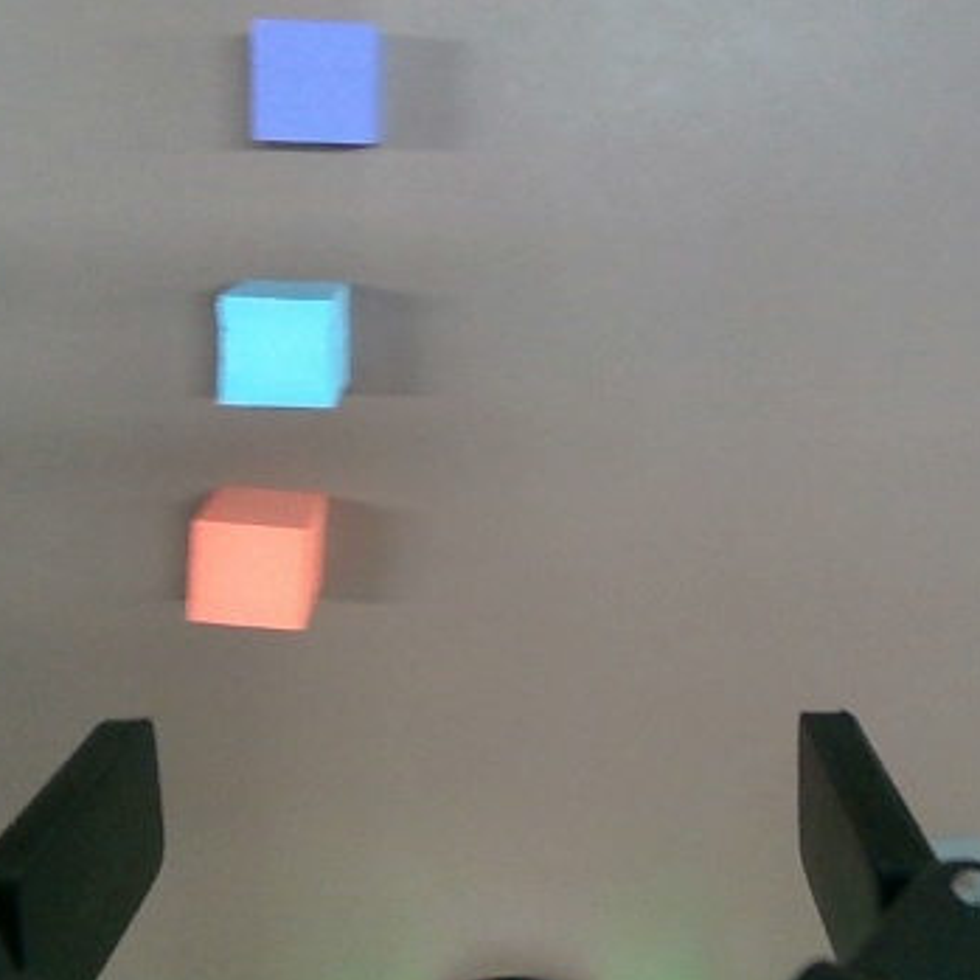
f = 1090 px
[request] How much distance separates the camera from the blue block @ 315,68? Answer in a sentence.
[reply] I'd say 54.1 cm.
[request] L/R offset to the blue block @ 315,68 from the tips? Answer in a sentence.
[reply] It's 10.3 cm left.
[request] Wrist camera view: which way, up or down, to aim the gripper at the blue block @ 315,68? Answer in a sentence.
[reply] Camera frame says up.
